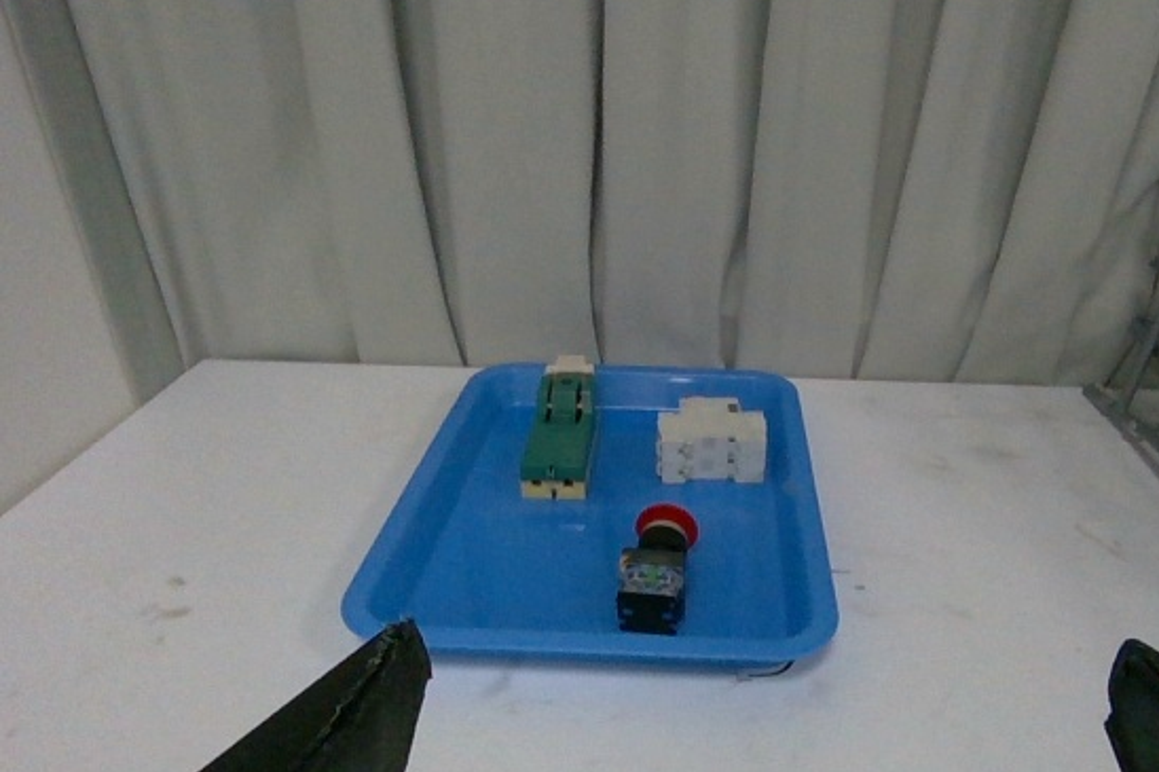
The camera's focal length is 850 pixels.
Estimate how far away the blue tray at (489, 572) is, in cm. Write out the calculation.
Physical size ≈ 25.9 cm
Edges: (399, 500), (821, 527)
Apparent size = sqrt((821 - 399)^2 + (527 - 500)^2) = 423 px
Depth = focal length * physical size / apparent size = 850 * 25.9 / 423 = 52.0 cm
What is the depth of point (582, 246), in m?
0.674
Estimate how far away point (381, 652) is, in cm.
9.0
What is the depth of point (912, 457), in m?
0.637
